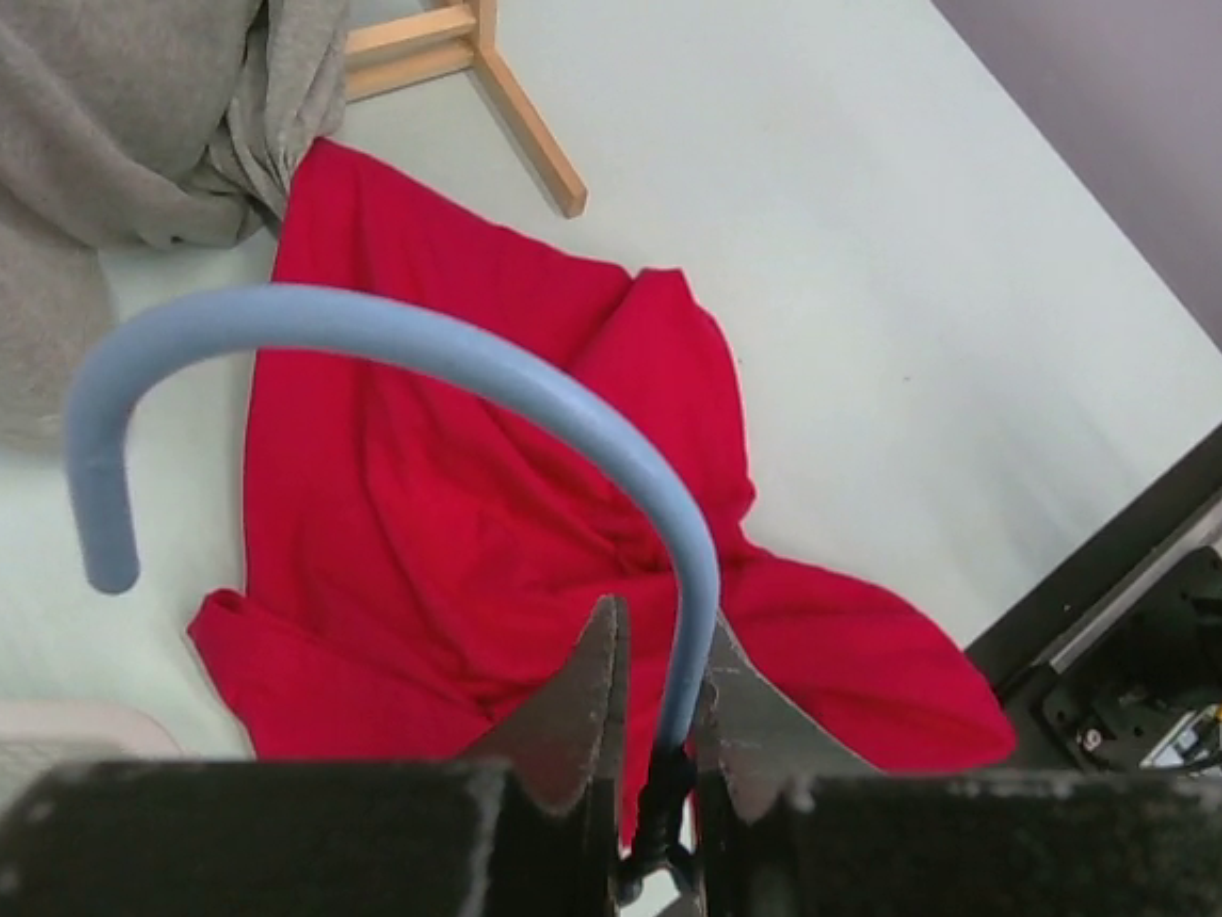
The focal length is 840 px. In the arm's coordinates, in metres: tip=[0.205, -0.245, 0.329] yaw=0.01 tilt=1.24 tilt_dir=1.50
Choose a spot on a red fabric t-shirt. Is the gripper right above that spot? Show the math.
Red fabric t-shirt: at (436, 544)
Where the gripper would land: (520, 753)
Error right in the picture ~ -0.053 m
Error up in the picture ~ 0.109 m
Picture right, in the arm's axes = (cos(yaw), sin(yaw)) = (cos(0.01), sin(0.01)) = (1.000, 0.010)
Picture up, in the arm's axes = (-sin(yaw), cos(yaw)) = (-0.010, 1.000)
Move = error right * picture right + error up * picture up = -0.053 * (1.000, 0.010) + 0.109 * (-0.010, 1.000) = (-0.054, 0.108) m
Goal = tip + move = (0.205, -0.245) + (-0.054, 0.108) = (0.151, -0.137) m
Distance to move = sqrt((-0.054)**2 + 0.108**2) = 0.121 m
Lined up (within 0.02 m)? 0.121 >= 0.02, so no
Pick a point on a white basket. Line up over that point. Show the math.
White basket: at (33, 736)
Where the gripper would land: (520, 753)
Error right in the picture ~ -0.186 m
Error up in the picture ~ -0.005 m (measured in the arm's xy plane; from this camera angle, the point appears above the landing spot)
Picture right, in the arm's axes = (cos(yaw), sin(yaw)) = (cos(0.01), sin(0.01)) = (1.000, 0.010)
Picture up, in the arm's axes = (-sin(yaw), cos(yaw)) = (-0.010, 1.000)
Move = error right * picture right + error up * picture up = -0.186 * (1.000, 0.010) + (-0.005) * (-0.010, 1.000) = (-0.186, -0.007) m
Goal = tip + move = (0.205, -0.245) + (-0.186, -0.007) = (0.019, -0.252) m
Distance to move = sqrt((-0.186)**2 + (-0.007)**2) = 0.186 m
Lined up before the move (within 0.02 m)? 0.186 >= 0.02, so no
